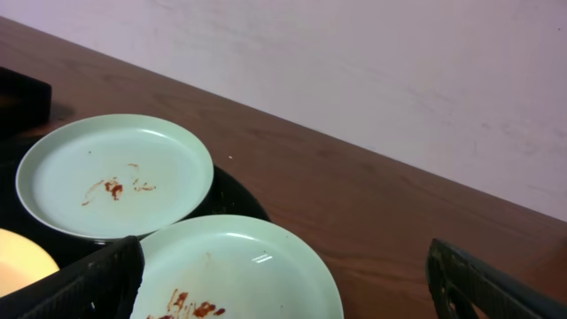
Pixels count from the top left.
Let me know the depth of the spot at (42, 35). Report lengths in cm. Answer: about 65.1 cm
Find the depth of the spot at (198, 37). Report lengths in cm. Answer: about 59.0 cm
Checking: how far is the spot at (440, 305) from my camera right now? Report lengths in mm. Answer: about 88 mm
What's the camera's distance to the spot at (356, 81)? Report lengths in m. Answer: about 0.565 m
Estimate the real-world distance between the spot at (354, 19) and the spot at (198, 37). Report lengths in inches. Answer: about 12.3 in
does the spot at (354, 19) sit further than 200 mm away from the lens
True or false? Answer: true
